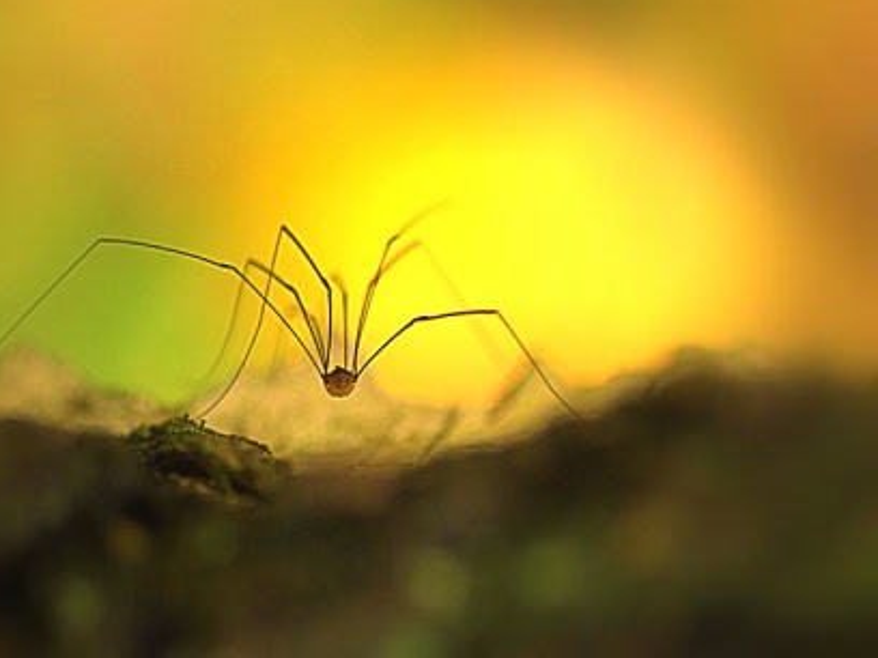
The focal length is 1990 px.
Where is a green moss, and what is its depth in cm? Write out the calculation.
Pixel: (209, 461)
Edge pixels: (130, 437), (285, 482)
Apparent span = √((285 − 130)² + (482 − 437)²) = 161 px
Real span ≈ 1.9 cm
Distance from the camera = focal length × real span ÷ apparent span = 1990 × 1.9 ÷ 161 = 23.5 cm
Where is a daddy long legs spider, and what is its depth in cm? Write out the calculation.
Pixel: (302, 338)
Edge pixels: (31, 306), (515, 332)
Apparent span = √((515 − 31)² + (332 − 306)²) = 485 px
Real span ≈ 6.2 cm
Distance from the camera = focal length × real span ÷ apparent span = 1990 × 6.2 ÷ 485 = 25.4 cm
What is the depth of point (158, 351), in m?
0.249
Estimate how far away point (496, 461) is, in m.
0.239
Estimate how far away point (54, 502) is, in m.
0.235
